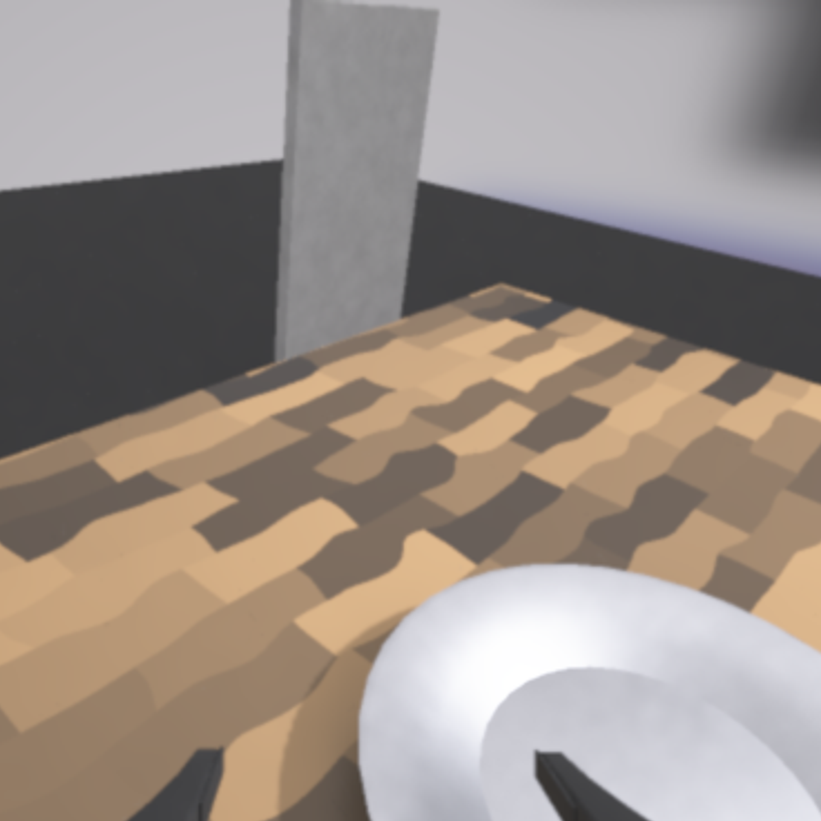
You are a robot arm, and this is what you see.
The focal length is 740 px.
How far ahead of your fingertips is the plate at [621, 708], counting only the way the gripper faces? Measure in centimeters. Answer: 11.7 cm
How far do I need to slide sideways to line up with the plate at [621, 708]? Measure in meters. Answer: right 0.096 m
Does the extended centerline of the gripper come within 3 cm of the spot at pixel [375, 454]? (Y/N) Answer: N
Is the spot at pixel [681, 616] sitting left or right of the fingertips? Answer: right
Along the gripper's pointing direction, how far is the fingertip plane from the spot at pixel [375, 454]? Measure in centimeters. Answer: 26.5 cm
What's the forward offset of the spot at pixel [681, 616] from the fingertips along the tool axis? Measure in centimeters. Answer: 14.5 cm
